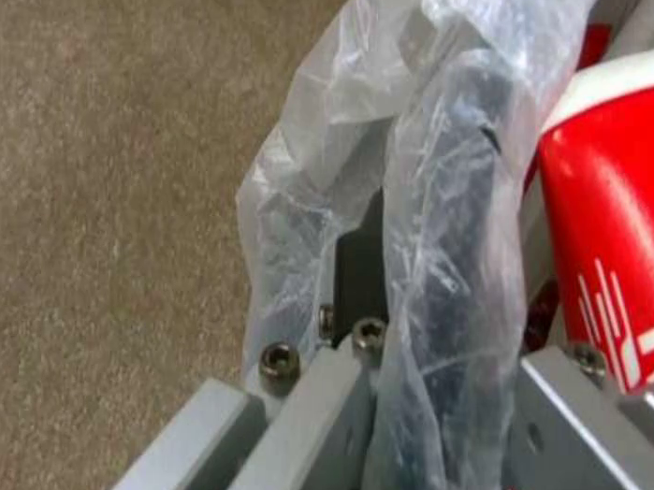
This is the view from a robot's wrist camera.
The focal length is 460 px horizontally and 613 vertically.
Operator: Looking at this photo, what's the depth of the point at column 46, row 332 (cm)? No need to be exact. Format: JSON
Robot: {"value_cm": 33}
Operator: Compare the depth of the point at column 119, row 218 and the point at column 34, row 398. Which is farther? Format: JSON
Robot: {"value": "point at column 119, row 218"}
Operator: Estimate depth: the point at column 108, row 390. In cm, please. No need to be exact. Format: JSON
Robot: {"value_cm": 33}
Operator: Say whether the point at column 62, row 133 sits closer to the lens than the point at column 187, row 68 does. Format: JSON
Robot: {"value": true}
